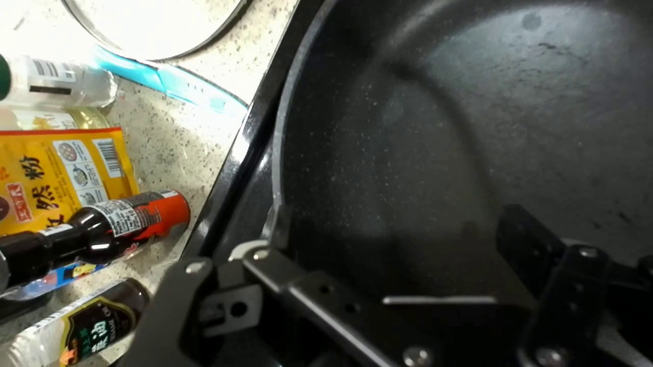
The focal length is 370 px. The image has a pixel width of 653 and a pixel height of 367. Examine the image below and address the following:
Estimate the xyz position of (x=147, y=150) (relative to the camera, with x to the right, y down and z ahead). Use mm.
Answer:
(-184, -35, 381)

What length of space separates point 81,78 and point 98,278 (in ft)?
0.747

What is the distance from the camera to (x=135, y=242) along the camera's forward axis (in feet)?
1.025

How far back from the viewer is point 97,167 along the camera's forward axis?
0.351 m

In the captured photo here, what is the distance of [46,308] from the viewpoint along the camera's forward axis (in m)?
0.463

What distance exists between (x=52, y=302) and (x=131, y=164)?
23.1 centimetres

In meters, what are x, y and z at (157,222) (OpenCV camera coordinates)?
(-0.152, 0.034, 0.332)

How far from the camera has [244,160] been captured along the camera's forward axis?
0.280m

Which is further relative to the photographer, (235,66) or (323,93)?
(235,66)

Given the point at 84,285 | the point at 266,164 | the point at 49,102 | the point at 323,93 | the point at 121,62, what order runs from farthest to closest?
the point at 84,285
the point at 121,62
the point at 49,102
the point at 266,164
the point at 323,93

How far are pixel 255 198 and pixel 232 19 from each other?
0.527 feet

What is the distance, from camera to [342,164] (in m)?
0.220

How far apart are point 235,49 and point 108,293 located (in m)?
0.277

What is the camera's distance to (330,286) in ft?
0.300

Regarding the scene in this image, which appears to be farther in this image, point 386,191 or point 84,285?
point 84,285

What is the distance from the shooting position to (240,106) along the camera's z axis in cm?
33.4

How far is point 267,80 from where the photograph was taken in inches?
10.40

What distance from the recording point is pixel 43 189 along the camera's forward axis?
0.307 m

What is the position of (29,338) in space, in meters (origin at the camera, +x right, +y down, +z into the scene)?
(-0.257, 0.132, 0.321)

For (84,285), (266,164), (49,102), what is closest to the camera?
(266,164)

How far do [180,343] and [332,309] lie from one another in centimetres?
3.3

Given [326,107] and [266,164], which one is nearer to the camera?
[326,107]

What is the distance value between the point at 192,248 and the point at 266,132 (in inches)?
4.56
